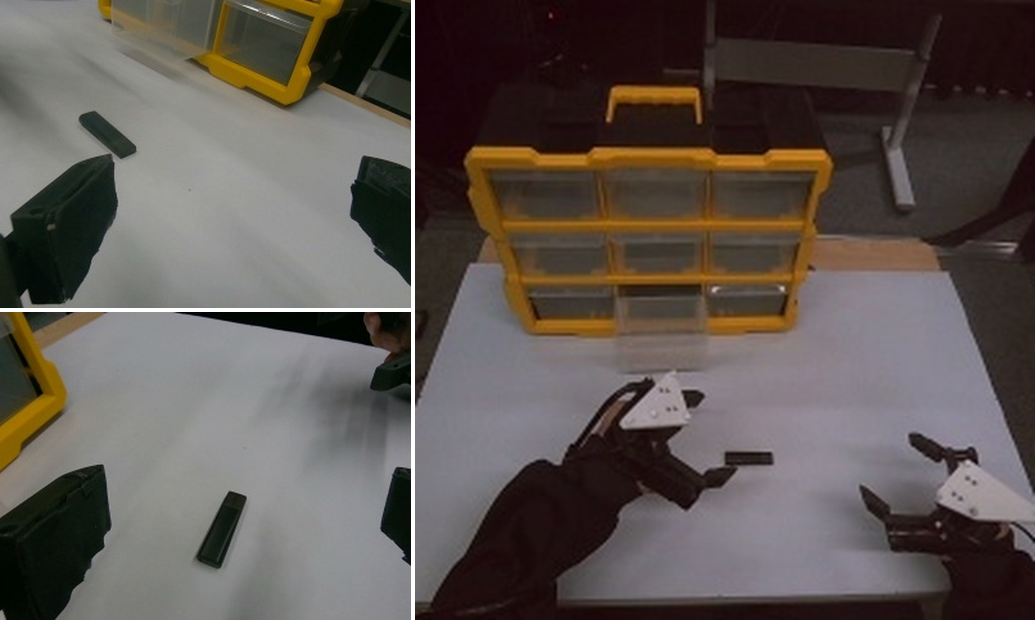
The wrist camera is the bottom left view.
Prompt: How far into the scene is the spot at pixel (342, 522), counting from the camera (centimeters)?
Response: The spot at pixel (342, 522) sits about 21.3 cm away.

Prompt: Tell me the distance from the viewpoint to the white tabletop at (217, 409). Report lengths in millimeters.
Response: It's 308 mm away.

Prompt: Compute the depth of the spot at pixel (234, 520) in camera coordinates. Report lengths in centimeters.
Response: Looks like 20.8 cm.

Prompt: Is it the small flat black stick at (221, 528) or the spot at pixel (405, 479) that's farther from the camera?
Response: The small flat black stick at (221, 528) is more distant.

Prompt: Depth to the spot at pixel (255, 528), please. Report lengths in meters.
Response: Its depth is about 0.211 m.

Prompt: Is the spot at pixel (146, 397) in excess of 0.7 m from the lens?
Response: no

